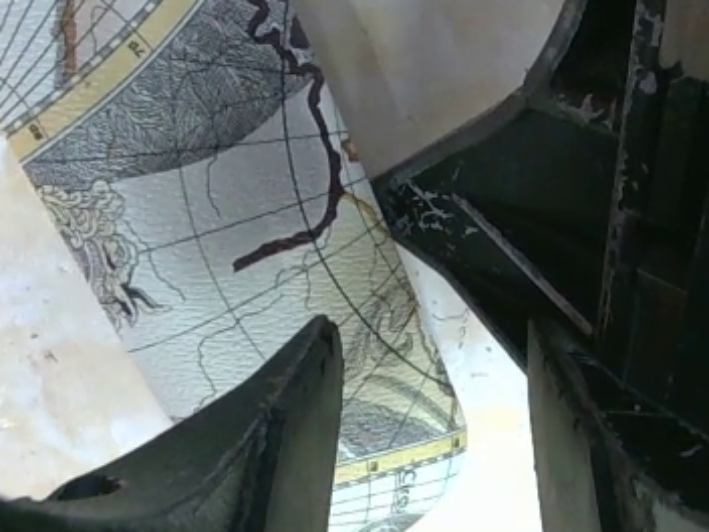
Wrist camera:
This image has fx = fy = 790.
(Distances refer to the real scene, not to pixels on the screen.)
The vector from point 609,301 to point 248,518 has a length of 6 cm.
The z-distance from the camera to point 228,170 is 15 cm.
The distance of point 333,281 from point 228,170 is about 3 cm.
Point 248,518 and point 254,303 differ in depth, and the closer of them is point 248,518.
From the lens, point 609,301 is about 11 cm away.
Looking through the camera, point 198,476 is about 8 cm away.
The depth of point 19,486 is 21 cm.
